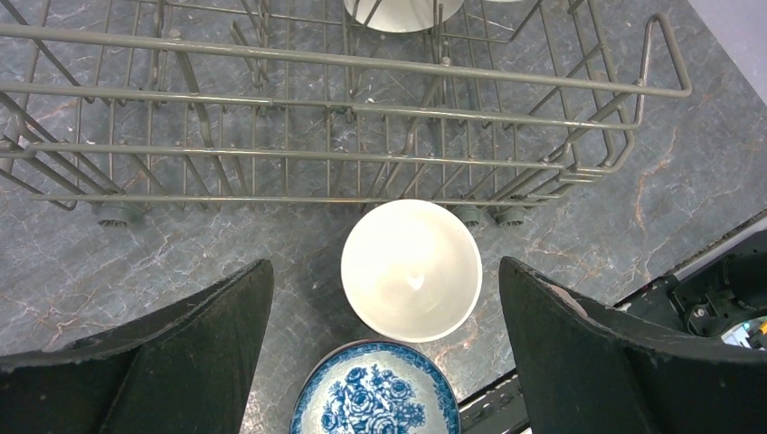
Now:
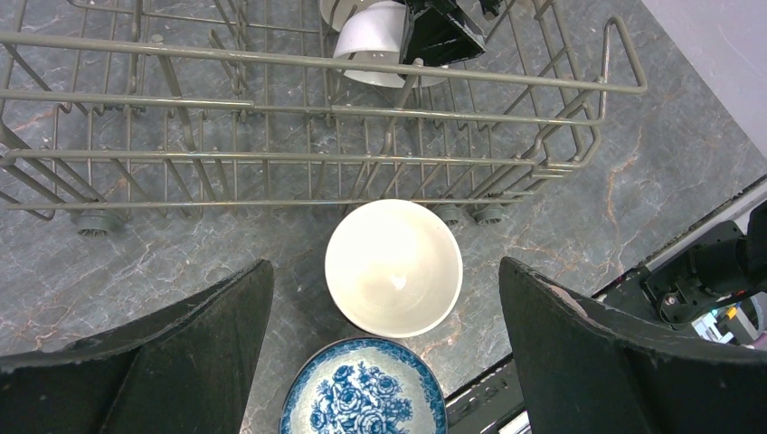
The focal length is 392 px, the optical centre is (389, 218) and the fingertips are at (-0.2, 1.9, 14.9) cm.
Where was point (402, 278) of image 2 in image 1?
[419, 280]
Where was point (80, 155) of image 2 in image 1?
[99, 150]
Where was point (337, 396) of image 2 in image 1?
[349, 398]
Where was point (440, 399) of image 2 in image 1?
[454, 407]
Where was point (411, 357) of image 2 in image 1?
[426, 363]
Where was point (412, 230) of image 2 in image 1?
[431, 231]
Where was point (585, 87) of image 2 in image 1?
[622, 89]
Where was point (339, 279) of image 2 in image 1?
[354, 279]
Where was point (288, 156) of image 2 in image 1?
[307, 155]
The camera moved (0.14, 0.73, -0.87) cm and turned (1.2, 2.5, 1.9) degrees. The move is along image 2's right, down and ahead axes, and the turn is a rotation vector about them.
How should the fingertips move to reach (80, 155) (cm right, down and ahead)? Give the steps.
In image 1: (99, 150)
Lens distortion: small
Corrected for the turn = (99, 150) rotated by (-1.2, -2.5, -1.9) degrees = (71, 166)
Shift in y = 166 - 155 = 11 px
Pixels from centre = 166 - 218 = -52 px
Depth = (focal length * move down - pixels from centre * move ahead) / shift = (392 * 0.73 - (-52) * (-0.87)) / 11 = (286.16 - 45.24) / 11 = 240.92 / 11 = 21.9 cm
Right of the camera ~ -17.5 cm
Down from the camera ~ -3.5 cm
From the fingertips = (right, down, depth) - fingertips = (-17.5, -3.5, 21.9) - (-0.2, 1.9, 14.9) = (-17.3, -5.4, 7.0) cm
Would closing now pinch that exact spot? no
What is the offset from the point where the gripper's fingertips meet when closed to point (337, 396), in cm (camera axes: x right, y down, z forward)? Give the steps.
In image 1: (349, 398)
Lens distortion: small
Corrected for the turn = (349, 398) rotated by (-1.2, -2.5, -1.9) degrees = (337, 411)
Shift in y = 411 - 396 = 15 px
Pixels from centre = 411 - 218 = 193 px
Depth = (focal length * move down - pixels from centre * move ahead) / shift = (392 * 0.73 - 193 * (-0.87)) / 15 = (286.16 - (-167.91)) / 15 = 454.07 / 15 = 30.3 cm
Right of the camera = (x - centre x) * depth / focal length = (337 - 389) * 30.3 / 392 = -4.0 cm
Down from the camera = (y - centre y) * depth / focal length = (396 - 218) * 30.3 / 392 = 13.8 cm
From the fingertips = (right, down, depth) - fingertips = (-4.0, 13.8, 30.3) - (-0.2, 1.9, 14.9) = (-3.8, 11.9, 15.4) cm
Would closing now pinch that exact spot? no
